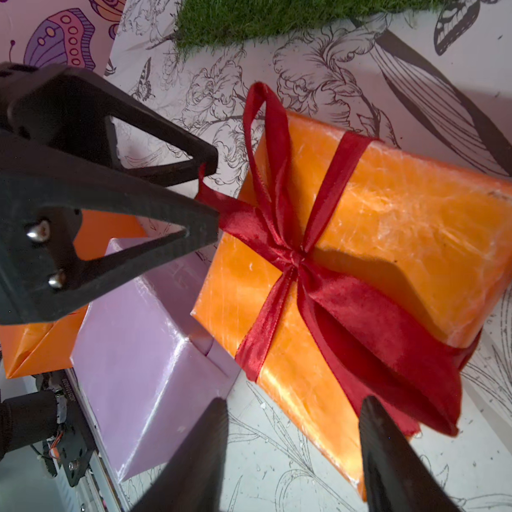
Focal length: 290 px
camera view, up or down, to get the fingers pointed at the tied red ribbon bow at (299, 257)
Go up to aim at the tied red ribbon bow at (299, 257).
Is the tied red ribbon bow at (299, 257) still farther away than 1 inch along the line the tool tip is pointing? Return a boolean.
true
Compute the lateral displacement of the tied red ribbon bow at (299, 257) from the center of the fingertips.
0.1 inches right or so.
